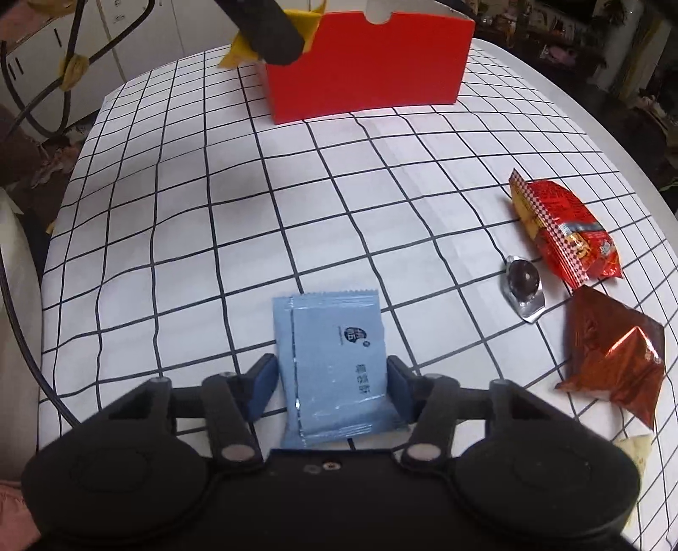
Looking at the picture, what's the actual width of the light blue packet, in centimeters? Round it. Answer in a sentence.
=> To grasp the light blue packet, the gripper must open about 5 cm.
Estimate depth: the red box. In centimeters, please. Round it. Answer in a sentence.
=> The picture puts the red box at a depth of 24 cm.
